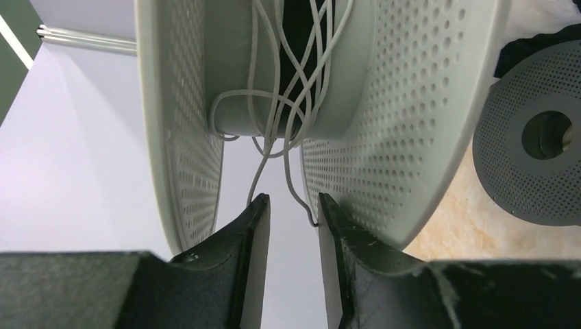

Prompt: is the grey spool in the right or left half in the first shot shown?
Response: Right

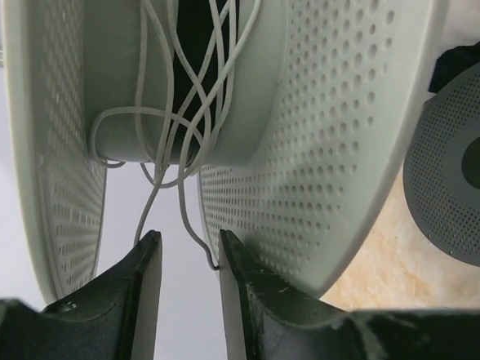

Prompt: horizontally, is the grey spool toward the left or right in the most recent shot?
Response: Right

